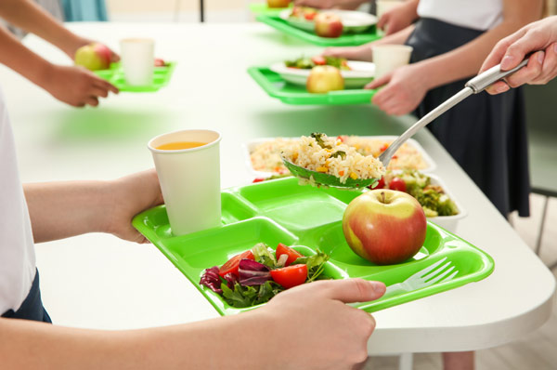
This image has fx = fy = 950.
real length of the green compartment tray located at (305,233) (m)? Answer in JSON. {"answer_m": 0.356}
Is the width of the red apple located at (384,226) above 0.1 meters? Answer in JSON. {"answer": false}
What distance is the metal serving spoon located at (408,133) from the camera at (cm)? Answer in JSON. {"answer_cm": 101.7}
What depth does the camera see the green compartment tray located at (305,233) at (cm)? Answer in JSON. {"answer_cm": 92.8}
